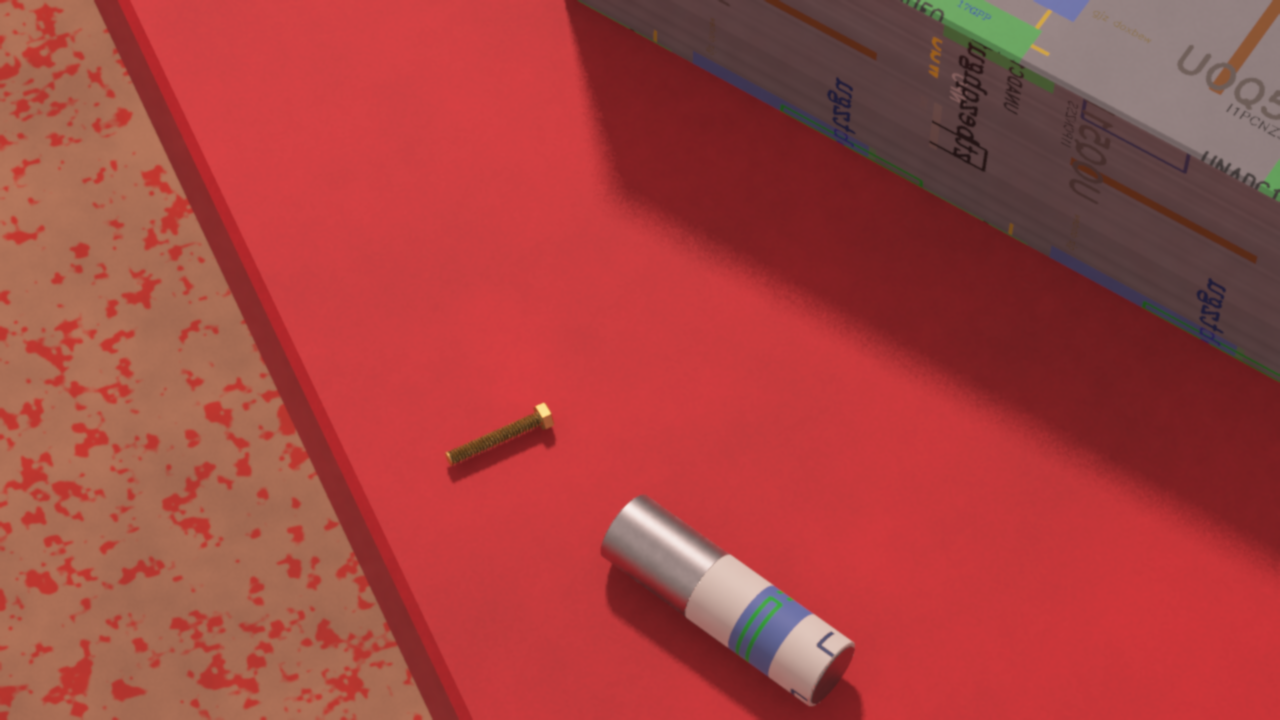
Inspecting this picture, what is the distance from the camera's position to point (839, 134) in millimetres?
865

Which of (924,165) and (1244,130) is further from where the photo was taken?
(924,165)

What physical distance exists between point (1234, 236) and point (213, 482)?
3.688 feet

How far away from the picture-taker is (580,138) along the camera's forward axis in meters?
0.868

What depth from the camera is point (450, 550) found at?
81.8 cm

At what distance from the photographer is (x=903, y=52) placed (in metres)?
0.830

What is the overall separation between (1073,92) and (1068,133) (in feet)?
0.043

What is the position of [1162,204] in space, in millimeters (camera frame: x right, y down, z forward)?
(99, -29, 818)

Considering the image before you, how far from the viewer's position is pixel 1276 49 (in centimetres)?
81.2

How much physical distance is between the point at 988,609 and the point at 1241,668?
4.8 cm

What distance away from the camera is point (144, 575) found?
73.53 inches

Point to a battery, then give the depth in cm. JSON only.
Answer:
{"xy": [727, 599], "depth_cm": 79.8}

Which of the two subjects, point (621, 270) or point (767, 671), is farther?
point (621, 270)

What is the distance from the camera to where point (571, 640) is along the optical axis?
0.808 m

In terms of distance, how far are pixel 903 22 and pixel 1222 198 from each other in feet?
0.229

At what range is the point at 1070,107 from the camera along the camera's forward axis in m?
0.811

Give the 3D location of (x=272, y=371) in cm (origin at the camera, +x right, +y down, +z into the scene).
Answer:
(-7.4, 0.2, 86.6)
